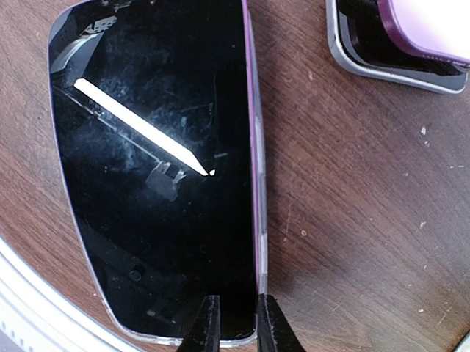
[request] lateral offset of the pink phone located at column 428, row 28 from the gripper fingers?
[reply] right: 2.3 inches
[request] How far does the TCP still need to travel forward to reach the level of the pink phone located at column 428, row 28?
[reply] 0.2 inches
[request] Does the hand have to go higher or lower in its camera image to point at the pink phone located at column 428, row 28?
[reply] up
